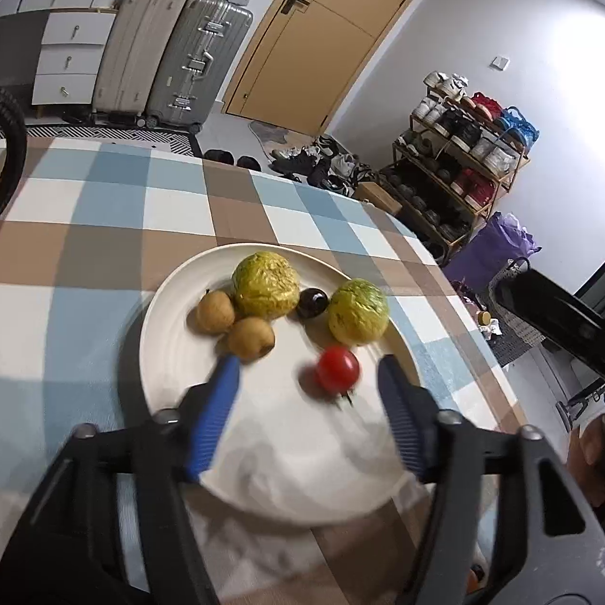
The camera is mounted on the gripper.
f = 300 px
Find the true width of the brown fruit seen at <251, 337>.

Roughly 0.031m

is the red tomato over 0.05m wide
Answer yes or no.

No

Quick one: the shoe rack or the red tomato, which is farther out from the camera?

The shoe rack

